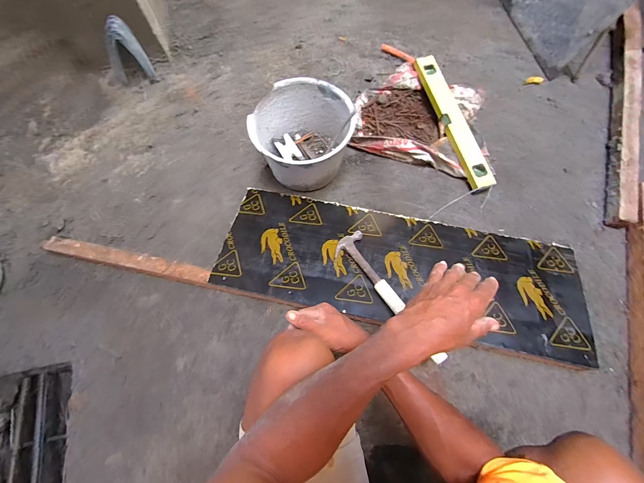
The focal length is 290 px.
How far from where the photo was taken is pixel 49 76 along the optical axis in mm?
1068

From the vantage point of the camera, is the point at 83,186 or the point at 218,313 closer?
the point at 218,313

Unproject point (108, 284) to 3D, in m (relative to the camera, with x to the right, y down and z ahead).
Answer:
(-0.593, 0.119, 0.800)

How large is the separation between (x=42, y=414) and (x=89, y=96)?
102.4 cm

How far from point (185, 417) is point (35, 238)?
701 mm

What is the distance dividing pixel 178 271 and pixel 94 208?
1.314 feet

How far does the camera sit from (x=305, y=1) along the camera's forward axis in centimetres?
119.8

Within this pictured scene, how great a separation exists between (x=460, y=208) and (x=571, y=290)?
343mm

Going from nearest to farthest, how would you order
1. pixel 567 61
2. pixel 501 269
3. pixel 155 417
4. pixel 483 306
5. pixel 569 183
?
pixel 483 306 → pixel 155 417 → pixel 501 269 → pixel 569 183 → pixel 567 61

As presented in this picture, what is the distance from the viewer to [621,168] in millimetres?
861

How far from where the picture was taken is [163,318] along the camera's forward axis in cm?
75.7

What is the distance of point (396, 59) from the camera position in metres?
1.057

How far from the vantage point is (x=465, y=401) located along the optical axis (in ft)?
2.220

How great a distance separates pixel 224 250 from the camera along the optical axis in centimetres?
78.2

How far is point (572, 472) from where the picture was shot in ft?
1.182

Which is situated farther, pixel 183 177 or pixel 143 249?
pixel 183 177

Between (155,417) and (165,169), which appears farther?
(165,169)

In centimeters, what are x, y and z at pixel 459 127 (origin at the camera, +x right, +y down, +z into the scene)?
(42.5, -35.1, 89.1)

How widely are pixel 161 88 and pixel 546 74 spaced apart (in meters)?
1.376

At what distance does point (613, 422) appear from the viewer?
66.1cm

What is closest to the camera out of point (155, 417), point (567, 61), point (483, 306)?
point (483, 306)

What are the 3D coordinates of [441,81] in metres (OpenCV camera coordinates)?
(0.387, -0.519, 0.931)

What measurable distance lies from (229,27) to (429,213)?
1.065 m
